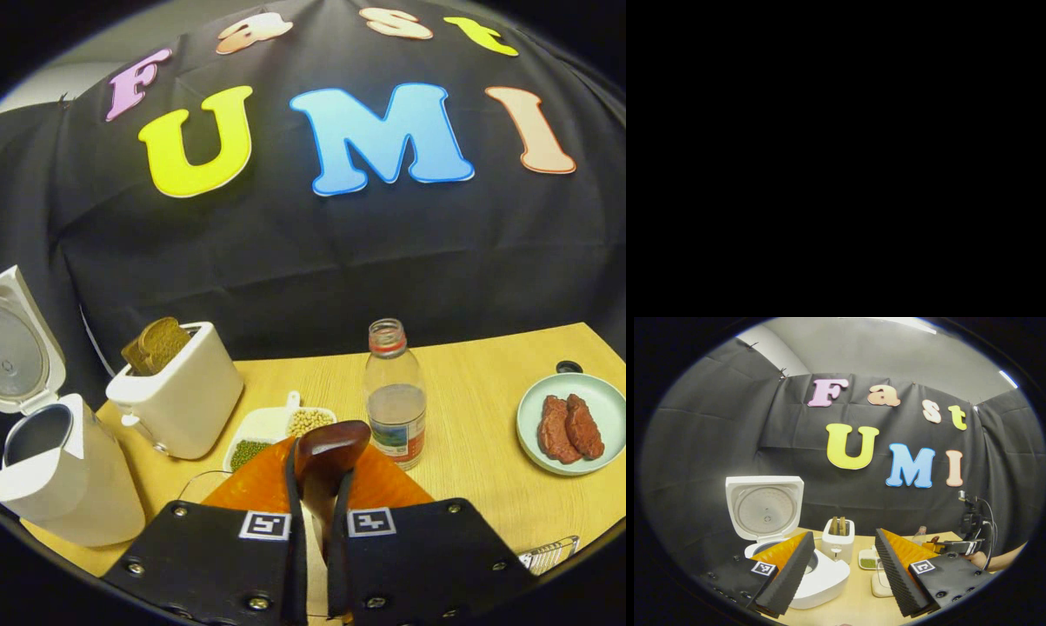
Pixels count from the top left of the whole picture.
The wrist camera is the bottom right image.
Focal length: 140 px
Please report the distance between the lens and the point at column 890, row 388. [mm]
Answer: 901
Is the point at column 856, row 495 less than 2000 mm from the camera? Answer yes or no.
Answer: Yes.
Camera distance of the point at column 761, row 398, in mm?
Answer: 808
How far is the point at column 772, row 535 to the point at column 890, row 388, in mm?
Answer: 1356
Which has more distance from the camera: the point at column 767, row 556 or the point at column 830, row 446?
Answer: point at column 830, row 446
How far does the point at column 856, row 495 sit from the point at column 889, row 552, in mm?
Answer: 841
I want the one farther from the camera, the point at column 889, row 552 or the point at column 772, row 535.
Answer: point at column 772, row 535
